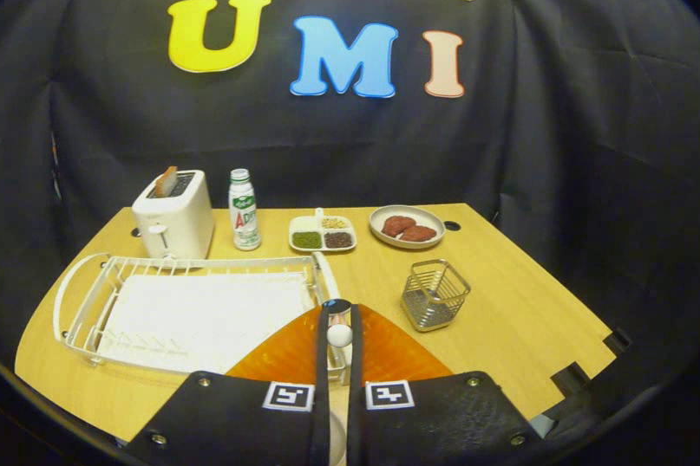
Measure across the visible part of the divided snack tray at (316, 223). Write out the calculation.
Real size ≈ 15.1 cm
Edges: (289, 229), (353, 229)
Apparent size = 353 - 289 = 64 px
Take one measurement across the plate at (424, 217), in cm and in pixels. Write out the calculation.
Real size ≈ 19.3 cm
Edges: (368, 220), (443, 233)
Apparent size = √((443 - 368)² + (233 - 220)²) = 76 px
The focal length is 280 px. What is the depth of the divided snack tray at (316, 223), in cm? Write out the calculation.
Distance from the camera = focal length · real size / apparent size = 280 · 15.1 / 64 = 66.1 cm
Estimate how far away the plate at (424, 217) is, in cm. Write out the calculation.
Distance from the camera = focal length · real size / apparent size = 280 · 19.3 / 76 = 71.1 cm
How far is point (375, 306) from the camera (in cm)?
43.9
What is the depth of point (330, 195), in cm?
95.7
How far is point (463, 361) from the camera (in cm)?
30.5
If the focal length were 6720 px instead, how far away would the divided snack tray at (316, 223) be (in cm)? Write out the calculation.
Distance from the camera = focal length · real size / apparent size = 6720 · 15.1 / 64 = 1585.5 cm
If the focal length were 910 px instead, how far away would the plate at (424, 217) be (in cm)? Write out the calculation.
Distance from the camera = focal length · real size / apparent size = 910 · 19.3 / 76 = 231.1 cm
